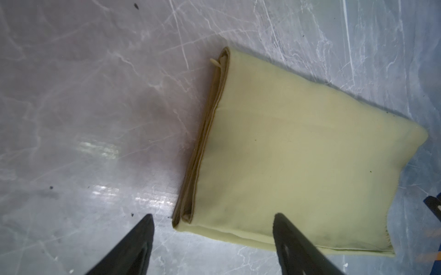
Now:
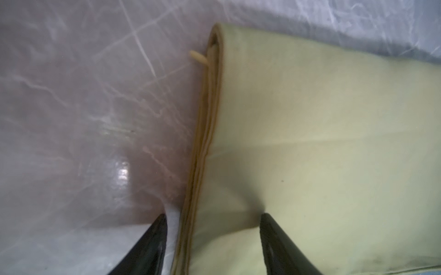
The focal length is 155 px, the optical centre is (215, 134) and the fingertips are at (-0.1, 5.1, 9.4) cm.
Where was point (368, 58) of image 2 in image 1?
[302, 79]
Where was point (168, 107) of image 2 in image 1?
[192, 88]
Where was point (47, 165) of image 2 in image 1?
[116, 108]
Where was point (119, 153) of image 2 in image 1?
[158, 110]
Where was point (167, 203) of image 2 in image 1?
[180, 152]
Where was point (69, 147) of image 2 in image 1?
[131, 99]
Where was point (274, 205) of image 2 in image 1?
[251, 159]
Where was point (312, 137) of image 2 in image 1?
[272, 113]
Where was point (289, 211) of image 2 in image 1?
[260, 168]
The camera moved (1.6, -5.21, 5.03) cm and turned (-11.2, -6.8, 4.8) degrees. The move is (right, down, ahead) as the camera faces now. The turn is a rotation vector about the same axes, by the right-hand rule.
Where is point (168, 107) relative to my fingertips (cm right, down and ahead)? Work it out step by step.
In image 1: (192, 88)
Lens distortion: small
Without the rotation = (192, 88) rotated by (11.2, 6.8, -4.8) degrees = (204, 55)
Disparity in y = 55 - 107 = -52 px
Pixels from centre = 55 - 134 = -79 px
Depth = (focal length * move down - pixels from centre * move ahead) / disparity = (155 * (-5.21) - (-79) * 5.03) / (-52) = (-807.55 - (-397.37)) / (-52) = -410.18 / (-52) = 7.9 cm
Right of the camera = (x - centre x) * depth / focal length = (168 - 215) * 7.9 / 155 = -2.4 cm
Down from the camera = (y - centre y) * depth / focal length = (107 - 134) * 7.9 / 155 = -1.4 cm
From the fingertips = (right, down, depth) - fingertips = (-2.4, -1.4, 7.9) - (-0.1, 5.1, 9.4) = (-2.3, -6.5, -1.5) cm
Between the fingers? no
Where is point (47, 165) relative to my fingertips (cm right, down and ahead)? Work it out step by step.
In image 1: (116, 108)
Lens distortion: small
Without the rotation = (116, 108) rotated by (11.2, 6.8, -4.8) degrees = (133, 86)
Disparity in x = 133 - 47 = 86 px
Pixels from centre = 133 - 215 = -82 px
Depth = (focal length * move right - pixels from centre * move ahead) / disparity = (155 * 1.6 - (-82) * 5.03) / 86 = (248 - (-412.46)) / 86 = 660.46 / 86 = 7.7 cm
Right of the camera = (x - centre x) * depth / focal length = (47 - 215) * 7.7 / 155 = -8.3 cm
Down from the camera = (y - centre y) * depth / focal length = (165 - 134) * 7.7 / 155 = 1.5 cm
From the fingertips = (right, down, depth) - fingertips = (-8.3, 1.5, 7.7) - (-0.1, 5.1, 9.4) = (-8.2, -3.6, -1.7) cm
Between the fingers? no
